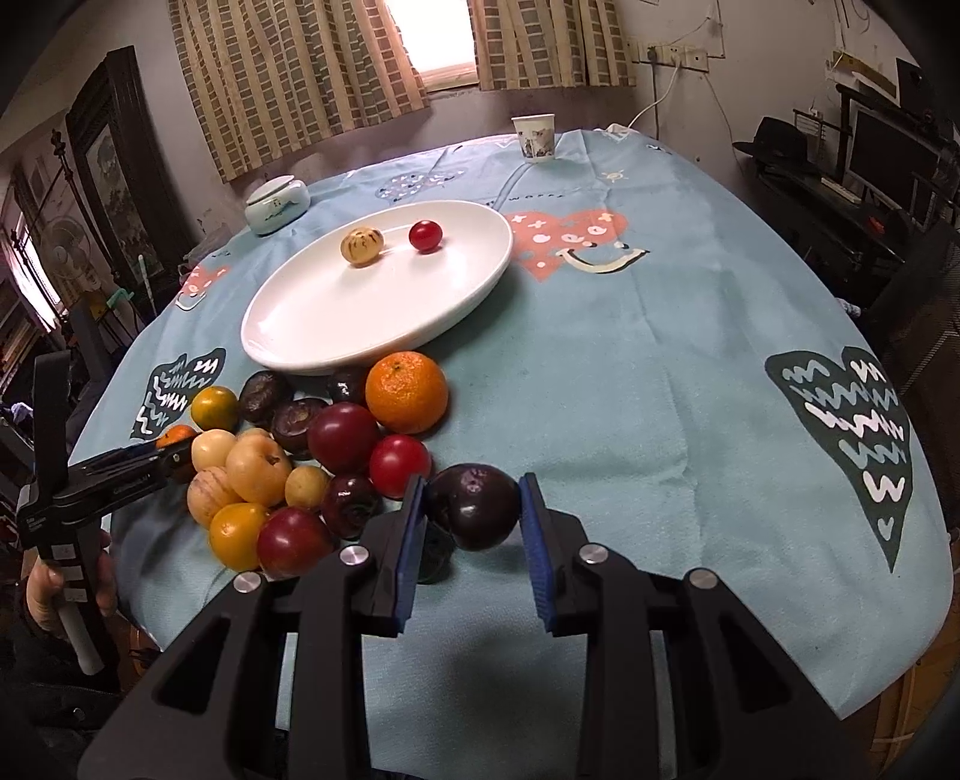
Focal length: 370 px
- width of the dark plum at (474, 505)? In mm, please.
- 30 mm
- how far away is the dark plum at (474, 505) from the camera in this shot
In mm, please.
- 108 mm
